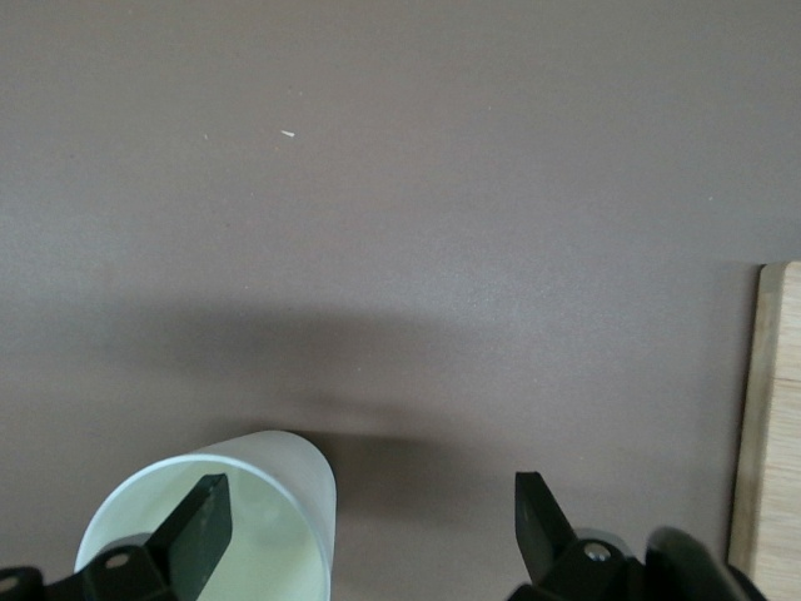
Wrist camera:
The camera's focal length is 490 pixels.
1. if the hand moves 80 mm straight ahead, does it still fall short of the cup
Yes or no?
No.
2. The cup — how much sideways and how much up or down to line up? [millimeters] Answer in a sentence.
Shift 44 mm to the left and 60 mm down.
